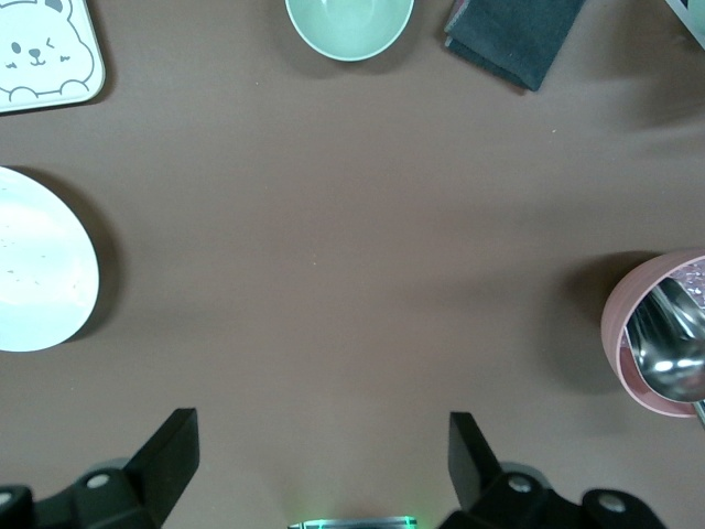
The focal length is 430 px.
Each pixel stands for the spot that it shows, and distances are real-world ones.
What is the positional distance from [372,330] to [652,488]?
49.8 cm

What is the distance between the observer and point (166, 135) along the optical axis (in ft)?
1.56

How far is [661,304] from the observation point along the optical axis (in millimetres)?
481

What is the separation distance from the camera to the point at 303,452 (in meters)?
0.61

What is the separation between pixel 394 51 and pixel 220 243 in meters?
0.29

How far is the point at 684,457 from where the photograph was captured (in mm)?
616

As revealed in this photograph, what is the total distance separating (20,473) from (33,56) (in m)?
0.57

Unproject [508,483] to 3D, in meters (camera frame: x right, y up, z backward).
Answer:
(0.038, -0.054, -0.104)

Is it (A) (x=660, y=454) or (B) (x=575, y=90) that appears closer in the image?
(B) (x=575, y=90)

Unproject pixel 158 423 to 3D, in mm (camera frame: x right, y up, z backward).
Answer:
(-275, -220, -591)

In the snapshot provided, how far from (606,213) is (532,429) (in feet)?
1.02

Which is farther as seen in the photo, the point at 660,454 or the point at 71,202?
the point at 660,454

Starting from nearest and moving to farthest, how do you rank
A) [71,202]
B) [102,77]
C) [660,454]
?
[102,77] → [71,202] → [660,454]

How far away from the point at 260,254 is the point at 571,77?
40.3 cm

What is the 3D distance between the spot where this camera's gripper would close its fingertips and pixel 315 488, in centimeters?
53.8

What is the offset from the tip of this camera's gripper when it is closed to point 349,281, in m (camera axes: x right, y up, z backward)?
(0.004, 0.041, -0.365)

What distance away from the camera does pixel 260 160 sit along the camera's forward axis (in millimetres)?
484

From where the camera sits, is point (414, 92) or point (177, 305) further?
point (177, 305)

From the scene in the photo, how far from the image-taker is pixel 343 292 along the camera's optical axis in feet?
1.75

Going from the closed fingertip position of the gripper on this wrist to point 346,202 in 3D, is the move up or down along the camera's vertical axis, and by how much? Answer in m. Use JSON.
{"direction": "up", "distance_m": 0.135}

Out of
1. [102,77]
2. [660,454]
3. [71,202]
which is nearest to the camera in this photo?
[102,77]

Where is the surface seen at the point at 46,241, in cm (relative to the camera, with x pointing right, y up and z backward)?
(-36.8, 2.9, -50.4)

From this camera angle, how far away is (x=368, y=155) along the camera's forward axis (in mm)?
484

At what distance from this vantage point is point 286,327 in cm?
54.8

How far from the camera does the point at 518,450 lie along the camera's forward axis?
609 millimetres

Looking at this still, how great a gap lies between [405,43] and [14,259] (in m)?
0.52

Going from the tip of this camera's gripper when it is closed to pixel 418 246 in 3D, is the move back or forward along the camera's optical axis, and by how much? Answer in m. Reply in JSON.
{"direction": "forward", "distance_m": 0.353}
